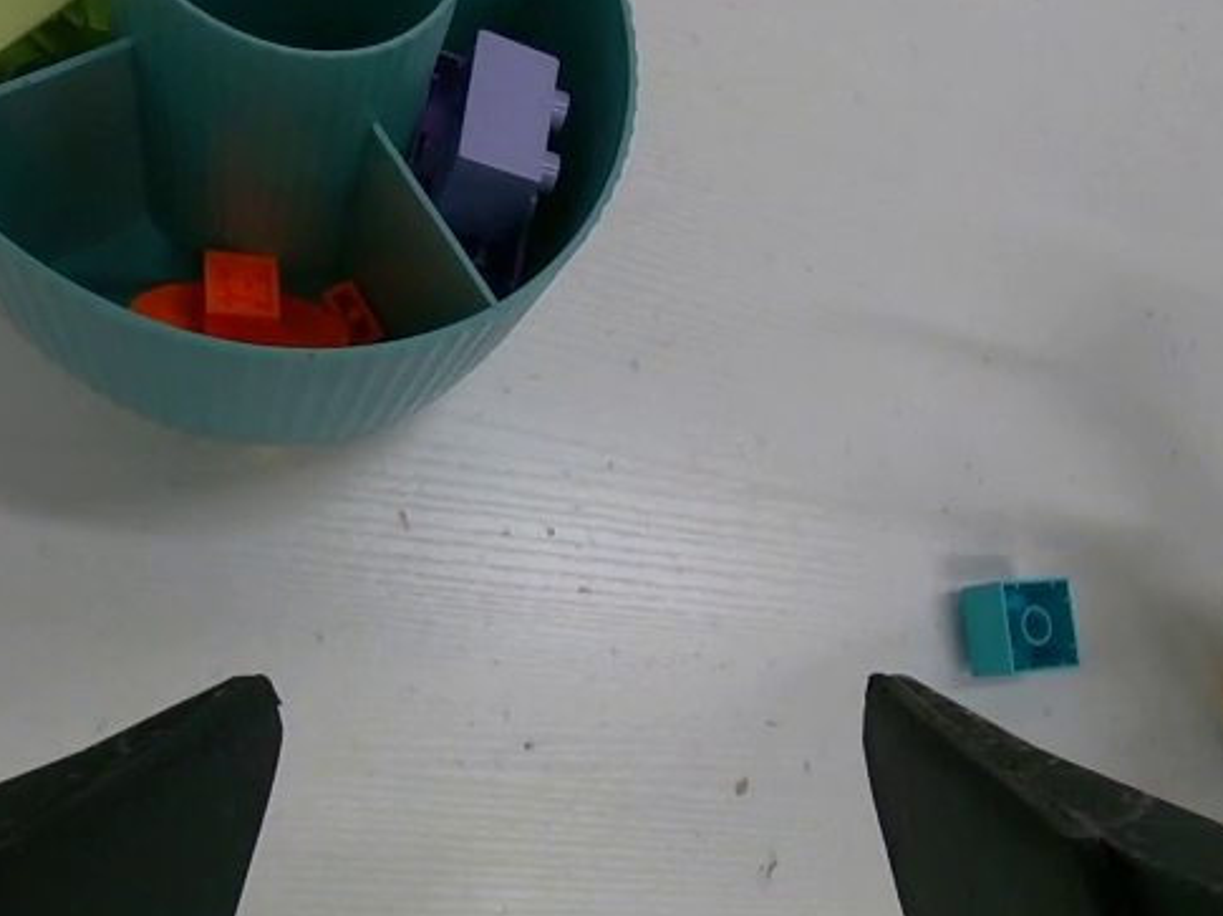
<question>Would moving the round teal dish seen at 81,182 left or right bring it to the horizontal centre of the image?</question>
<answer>right</answer>
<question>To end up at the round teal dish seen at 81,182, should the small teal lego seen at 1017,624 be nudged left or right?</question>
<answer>left</answer>
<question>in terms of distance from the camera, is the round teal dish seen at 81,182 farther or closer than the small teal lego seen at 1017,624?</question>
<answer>closer</answer>
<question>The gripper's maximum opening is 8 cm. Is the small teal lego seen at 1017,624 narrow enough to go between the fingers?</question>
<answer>yes</answer>
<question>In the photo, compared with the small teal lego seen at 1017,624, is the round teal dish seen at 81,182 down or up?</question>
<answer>up</answer>
